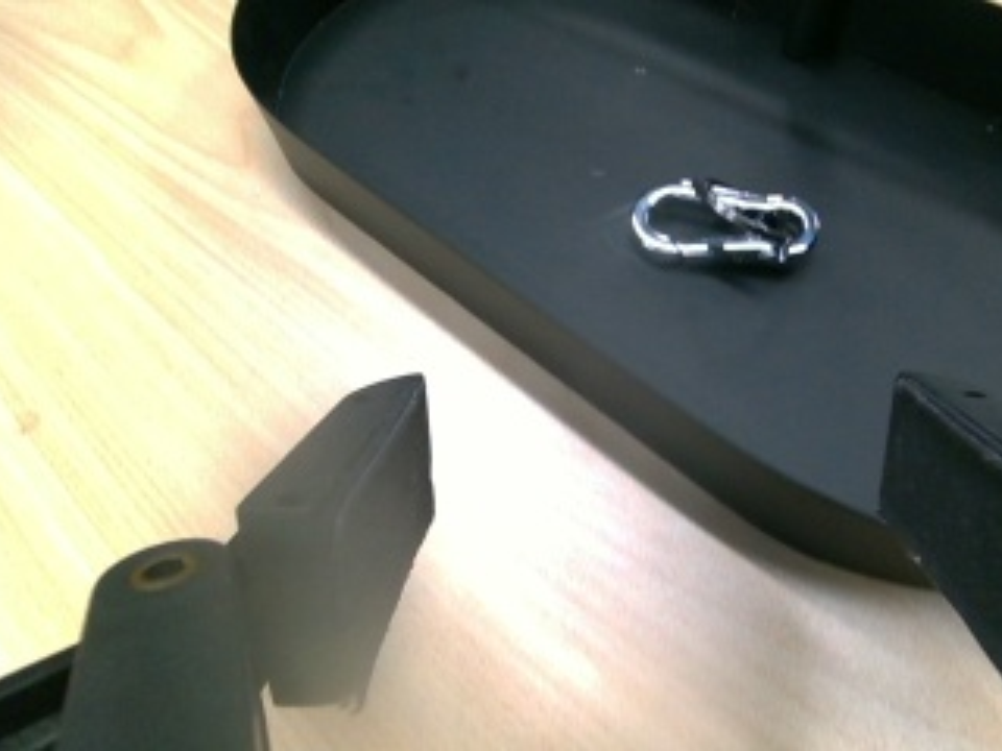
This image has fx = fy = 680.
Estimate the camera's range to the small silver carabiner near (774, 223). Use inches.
approx. 7.2 inches
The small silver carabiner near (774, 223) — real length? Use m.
approx. 0.049 metres
